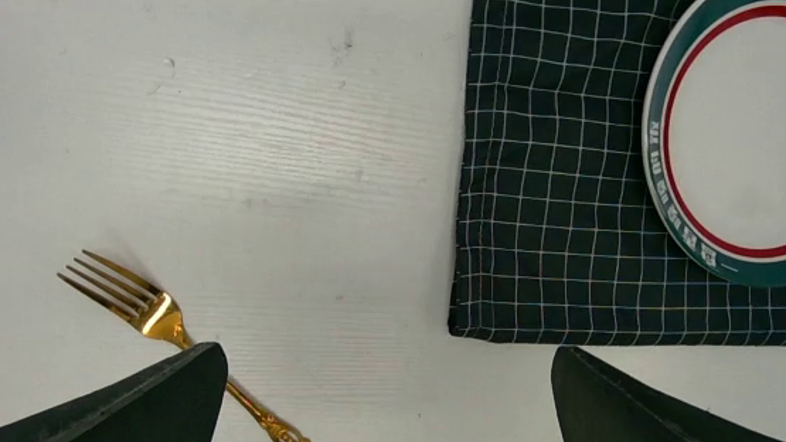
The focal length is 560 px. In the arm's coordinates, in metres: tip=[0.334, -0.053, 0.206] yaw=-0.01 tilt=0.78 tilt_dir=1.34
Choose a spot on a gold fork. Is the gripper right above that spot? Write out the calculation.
Gold fork: pixel (133, 298)
Going straight down, the gripper lands at: (333, 280)
Offset right in the picture ~ -0.113 m
Offset up in the picture ~ -0.008 m
Picture right, in the arm's axes = (cos(yaw), sin(yaw)) = (cos(-0.01), sin(-0.01)) = (1.000, -0.010)
Picture up, in the arm's axes = (-sin(yaw), cos(yaw)) = (0.010, 1.000)
Move = offset right * picture right + offset up * picture up = -0.113 * (1.000, -0.010) + (-0.008) * (0.010, 1.000) = (-0.113, -0.007) m
New position = tip + move = (0.334, -0.053) + (-0.113, -0.007) = (0.221, -0.060) m
Length of the move = sqrt((-0.113)**2 + (-0.007)**2) = 0.113 m
Lined up (within 0.02 m)? 0.113 >= 0.02, so no
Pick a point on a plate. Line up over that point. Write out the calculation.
Plate: pixel (756, 112)
Going straight down, the gripper lands at: (333, 280)
Offset right in the picture ~ 0.267 m
Offset up in the picture ~ 0.107 m
Picture right, in the arm's axes = (cos(yaw), sin(yaw)) = (cos(-0.01), sin(-0.01)) = (1.000, -0.010)
Picture up, in the arm's axes = (-sin(yaw), cos(yaw)) = (0.010, 1.000)
Move = offset right * picture right + offset up * picture up = 0.267 * (1.000, -0.010) + 0.107 * (0.010, 1.000) = (0.268, 0.104) m
New position = tip + move = (0.334, -0.053) + (0.268, 0.104) = (0.602, 0.051) m
Length of the move = sqrt(0.268**2 + 0.104**2) = 0.287 m
Lined up to begin with (within 0.02 m)? 0.287 >= 0.02, so no
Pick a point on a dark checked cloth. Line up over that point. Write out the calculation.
Dark checked cloth: pixel (567, 255)
Going straight down, the gripper lands at: (333, 280)
Offset right in the picture ~ 0.145 m
Offset up in the picture ~ 0.014 m
Picture right, in the arm's axes = (cos(yaw), sin(yaw)) = (cos(-0.01), sin(-0.01)) = (1.000, -0.010)
Picture up, in the arm's axes = (-sin(yaw), cos(yaw)) = (0.010, 1.000)
Move = offset right * picture right + offset up * picture up = 0.145 * (1.000, -0.010) + 0.014 * (0.010, 1.000) = (0.145, 0.013) m
New position = tip + move = (0.334, -0.053) + (0.145, 0.013) = (0.479, -0.040) m
Length of the move = sqrt(0.145**2 + 0.013**2) = 0.146 m
Lined up to begin with (within 0.02 m)? 0.146 >= 0.02, so no
